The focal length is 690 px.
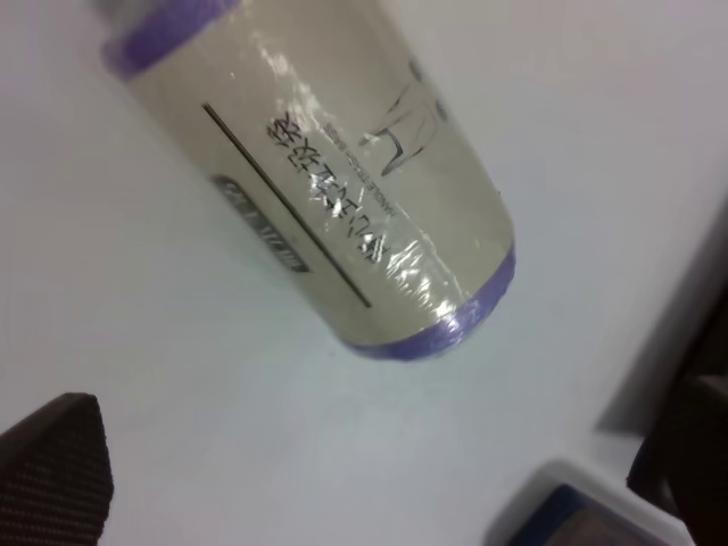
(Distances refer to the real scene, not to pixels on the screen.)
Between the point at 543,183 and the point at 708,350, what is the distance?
9.7cm

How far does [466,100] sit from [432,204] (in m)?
0.070

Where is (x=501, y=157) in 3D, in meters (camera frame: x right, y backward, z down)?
(0.046, -0.241, -0.041)

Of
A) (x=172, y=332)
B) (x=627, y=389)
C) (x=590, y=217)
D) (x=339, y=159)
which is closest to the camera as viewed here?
(x=339, y=159)

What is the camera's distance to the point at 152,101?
15.6 cm

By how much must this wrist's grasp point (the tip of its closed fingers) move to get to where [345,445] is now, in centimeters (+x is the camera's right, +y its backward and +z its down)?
(-1.2, -14.8, 3.8)

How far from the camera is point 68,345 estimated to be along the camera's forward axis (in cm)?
22.0

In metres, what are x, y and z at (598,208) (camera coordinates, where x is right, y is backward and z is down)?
(0.087, -0.261, -0.025)

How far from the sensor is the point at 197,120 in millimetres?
155

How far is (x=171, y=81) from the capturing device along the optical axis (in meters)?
0.150

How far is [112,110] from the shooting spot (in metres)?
0.199

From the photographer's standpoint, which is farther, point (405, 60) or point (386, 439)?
point (386, 439)

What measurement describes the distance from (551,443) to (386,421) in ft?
0.262

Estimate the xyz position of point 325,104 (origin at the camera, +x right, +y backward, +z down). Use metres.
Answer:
(-0.009, -0.156, -0.038)

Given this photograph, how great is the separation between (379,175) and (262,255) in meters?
0.075

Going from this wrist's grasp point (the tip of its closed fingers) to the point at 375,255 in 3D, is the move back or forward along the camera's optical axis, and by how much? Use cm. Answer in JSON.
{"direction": "forward", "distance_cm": 5.3}

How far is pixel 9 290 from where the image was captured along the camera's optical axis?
0.209m

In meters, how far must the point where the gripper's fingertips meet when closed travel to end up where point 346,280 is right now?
0.064

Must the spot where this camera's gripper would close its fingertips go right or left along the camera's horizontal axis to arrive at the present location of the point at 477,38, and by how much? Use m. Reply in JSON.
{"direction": "right", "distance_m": 0.031}

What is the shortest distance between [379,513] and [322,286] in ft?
0.471

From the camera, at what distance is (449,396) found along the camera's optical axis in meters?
0.274

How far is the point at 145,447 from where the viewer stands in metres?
0.242

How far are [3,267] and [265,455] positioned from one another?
0.111 metres

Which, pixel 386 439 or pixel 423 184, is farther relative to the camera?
pixel 386 439

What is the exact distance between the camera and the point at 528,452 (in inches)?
11.77

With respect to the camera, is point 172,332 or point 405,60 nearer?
point 405,60

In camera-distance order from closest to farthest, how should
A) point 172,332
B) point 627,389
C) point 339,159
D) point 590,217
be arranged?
point 339,159 → point 172,332 → point 590,217 → point 627,389
